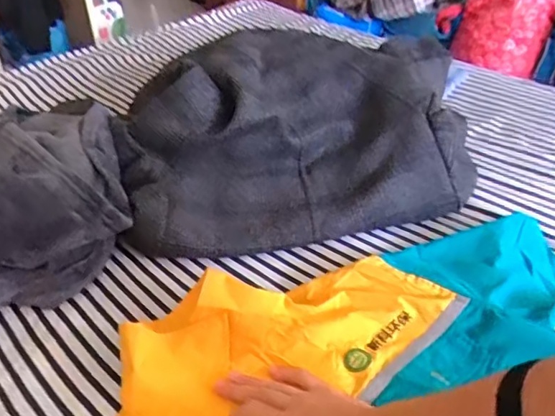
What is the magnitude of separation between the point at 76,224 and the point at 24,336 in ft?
0.472

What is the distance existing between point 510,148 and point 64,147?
699 mm

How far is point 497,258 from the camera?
2.173ft

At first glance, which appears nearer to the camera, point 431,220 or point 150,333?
point 150,333

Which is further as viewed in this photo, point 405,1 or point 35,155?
point 405,1

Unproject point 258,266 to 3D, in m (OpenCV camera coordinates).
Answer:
(-0.025, 0.077, 0.709)

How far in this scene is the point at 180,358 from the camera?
0.584 metres

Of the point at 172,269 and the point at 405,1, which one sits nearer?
the point at 172,269

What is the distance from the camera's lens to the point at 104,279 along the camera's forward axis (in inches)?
27.41

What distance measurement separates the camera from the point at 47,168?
668mm

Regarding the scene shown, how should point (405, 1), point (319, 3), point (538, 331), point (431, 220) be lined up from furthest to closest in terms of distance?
1. point (319, 3)
2. point (405, 1)
3. point (431, 220)
4. point (538, 331)

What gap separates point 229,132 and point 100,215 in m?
0.205

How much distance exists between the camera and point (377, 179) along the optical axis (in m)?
0.750

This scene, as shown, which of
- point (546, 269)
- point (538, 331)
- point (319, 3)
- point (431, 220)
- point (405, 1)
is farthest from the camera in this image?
point (319, 3)

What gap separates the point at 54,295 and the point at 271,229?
288 millimetres

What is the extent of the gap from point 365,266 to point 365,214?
0.343ft

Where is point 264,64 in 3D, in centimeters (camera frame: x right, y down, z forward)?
(-2.1, -22.8, 85.9)

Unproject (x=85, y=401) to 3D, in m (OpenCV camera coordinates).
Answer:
(-0.203, 0.205, 0.568)

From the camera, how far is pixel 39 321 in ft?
2.130

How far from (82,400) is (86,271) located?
16.9 cm

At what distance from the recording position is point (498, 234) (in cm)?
69.2

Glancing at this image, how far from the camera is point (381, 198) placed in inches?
28.95

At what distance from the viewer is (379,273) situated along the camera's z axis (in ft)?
2.120
